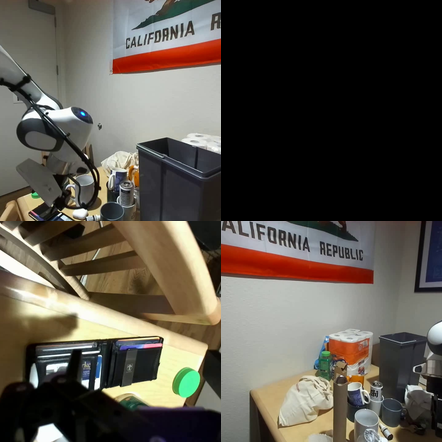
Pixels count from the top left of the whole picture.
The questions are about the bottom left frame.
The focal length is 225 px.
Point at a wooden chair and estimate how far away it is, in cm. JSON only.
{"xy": [172, 267], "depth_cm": 26.0}
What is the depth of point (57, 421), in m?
0.12
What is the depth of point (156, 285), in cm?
145.4
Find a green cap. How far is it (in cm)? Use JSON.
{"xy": [186, 382], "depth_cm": 45.1}
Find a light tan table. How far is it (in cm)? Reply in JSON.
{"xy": [178, 351], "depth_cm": 43.4}
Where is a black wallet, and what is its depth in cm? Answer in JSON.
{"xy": [144, 365], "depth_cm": 38.8}
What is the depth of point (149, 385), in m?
0.42
